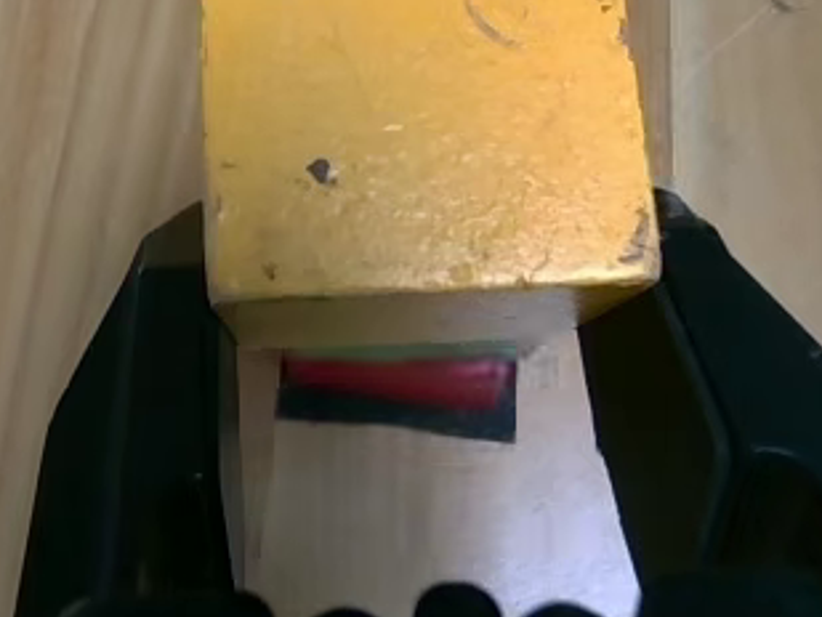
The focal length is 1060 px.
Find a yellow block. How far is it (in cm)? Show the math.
Location: (426, 97)
Endpoints: (203, 116), (639, 102)
Span in pixels = sqrt((639 - 203)^2 + (116 - 102)^2) = 436 px
Actual span ≈ 4.1 cm
Depth = focal length * actual span / span in pixels = 1060 * 4.1 / 436 = 10.0 cm
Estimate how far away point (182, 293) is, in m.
0.105
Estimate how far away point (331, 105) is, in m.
0.099
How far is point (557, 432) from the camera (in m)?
0.210
